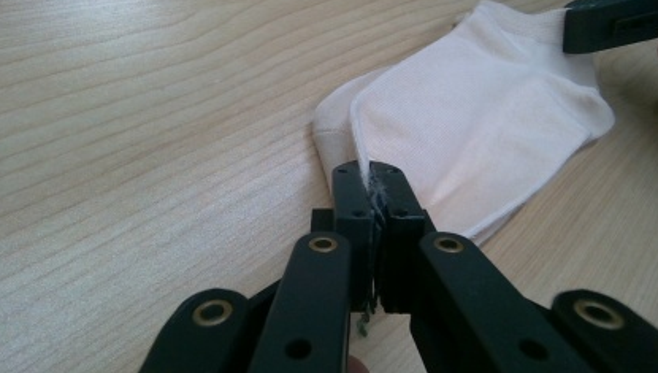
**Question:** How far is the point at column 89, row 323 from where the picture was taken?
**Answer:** The estimated depth of the point at column 89, row 323 from the camera is 8.7 cm.

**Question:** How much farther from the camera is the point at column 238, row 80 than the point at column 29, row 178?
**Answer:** The point at column 238, row 80 sits deeper in the scene than the point at column 29, row 178, by 3.7 cm.

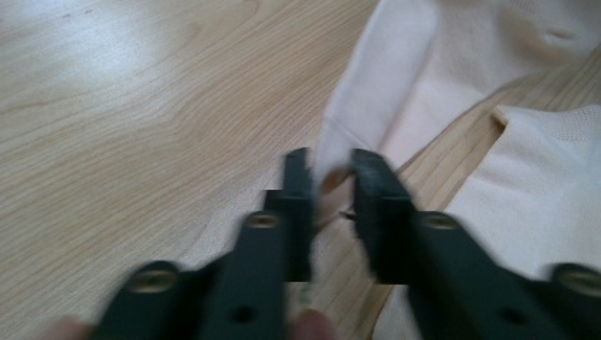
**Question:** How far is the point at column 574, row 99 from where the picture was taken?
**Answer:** The estimated depth of the point at column 574, row 99 from the camera is 17.6 cm.

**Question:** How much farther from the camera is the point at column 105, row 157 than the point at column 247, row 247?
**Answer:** The point at column 105, row 157 sits deeper in the scene than the point at column 247, row 247, by 5.7 cm.

